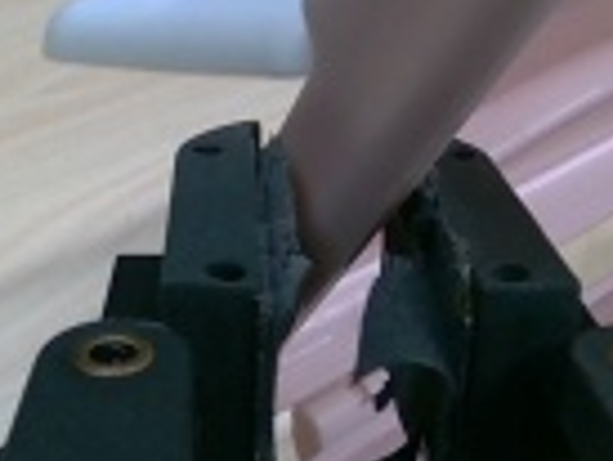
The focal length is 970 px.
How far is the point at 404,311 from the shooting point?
93 millimetres

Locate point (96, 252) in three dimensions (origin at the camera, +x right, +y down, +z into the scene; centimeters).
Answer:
(-7.5, 0.8, 34.4)

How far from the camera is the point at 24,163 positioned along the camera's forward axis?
1.190 ft

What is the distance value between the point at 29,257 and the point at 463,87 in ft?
0.894

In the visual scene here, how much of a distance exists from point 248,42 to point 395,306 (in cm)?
4.4

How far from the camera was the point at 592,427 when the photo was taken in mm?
72

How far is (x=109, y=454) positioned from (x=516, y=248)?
0.042 metres

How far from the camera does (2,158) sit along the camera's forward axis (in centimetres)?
36.2

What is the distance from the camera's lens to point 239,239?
3.45 inches

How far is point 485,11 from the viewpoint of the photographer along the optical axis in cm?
8.1

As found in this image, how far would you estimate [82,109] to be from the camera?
38.8cm

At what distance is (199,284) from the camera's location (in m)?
0.080

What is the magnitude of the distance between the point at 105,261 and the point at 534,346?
275 mm

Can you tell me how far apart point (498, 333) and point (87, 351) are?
3.3 centimetres

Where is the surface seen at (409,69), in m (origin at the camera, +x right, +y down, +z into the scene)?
(0.009, -0.015, 0.087)

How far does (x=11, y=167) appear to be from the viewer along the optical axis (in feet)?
1.183

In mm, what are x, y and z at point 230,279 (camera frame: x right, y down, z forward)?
(-7, 4, 84)
